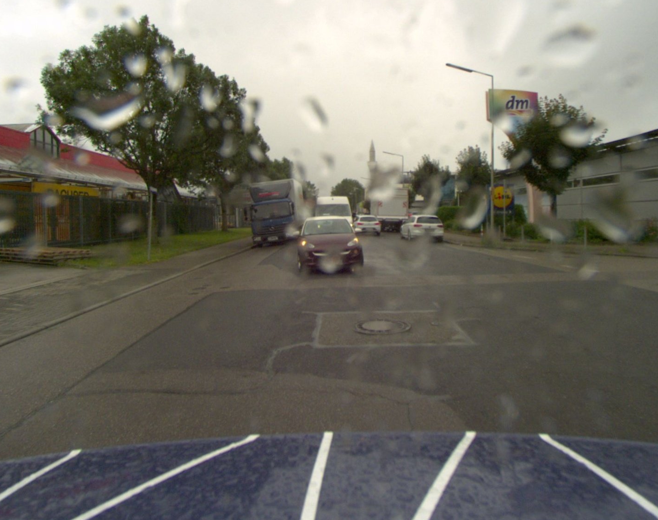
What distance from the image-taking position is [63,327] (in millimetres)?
7042

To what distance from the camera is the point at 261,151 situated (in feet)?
111

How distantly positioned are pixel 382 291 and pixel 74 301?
6.48 meters

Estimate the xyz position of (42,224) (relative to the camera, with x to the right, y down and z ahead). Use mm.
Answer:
(-14190, -1794, 20763)

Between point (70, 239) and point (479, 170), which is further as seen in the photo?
point (479, 170)

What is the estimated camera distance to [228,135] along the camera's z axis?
68.0ft

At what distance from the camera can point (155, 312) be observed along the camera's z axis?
25.6 ft

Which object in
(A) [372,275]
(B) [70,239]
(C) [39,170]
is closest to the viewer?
(A) [372,275]

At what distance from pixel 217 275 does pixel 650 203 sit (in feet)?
71.7

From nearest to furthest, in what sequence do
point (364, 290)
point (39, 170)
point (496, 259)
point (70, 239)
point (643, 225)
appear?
point (364, 290)
point (496, 259)
point (643, 225)
point (70, 239)
point (39, 170)

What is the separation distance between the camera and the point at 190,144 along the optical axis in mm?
20581

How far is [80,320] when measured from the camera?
24.3 feet

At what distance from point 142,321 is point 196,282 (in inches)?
160

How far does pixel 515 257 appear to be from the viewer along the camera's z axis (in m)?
14.0

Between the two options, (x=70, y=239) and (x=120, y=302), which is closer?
(x=120, y=302)

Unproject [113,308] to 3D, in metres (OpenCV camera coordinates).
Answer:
(-4.25, 0.92, 8.42)

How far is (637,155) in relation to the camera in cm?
2170

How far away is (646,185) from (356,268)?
61.6 feet

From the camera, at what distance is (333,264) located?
10562 millimetres

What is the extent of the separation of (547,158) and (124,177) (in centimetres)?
4399

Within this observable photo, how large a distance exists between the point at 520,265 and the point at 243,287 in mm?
7658

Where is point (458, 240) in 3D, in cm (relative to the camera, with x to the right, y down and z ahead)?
(680, -109, 2216)

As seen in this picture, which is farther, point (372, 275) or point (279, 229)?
point (279, 229)
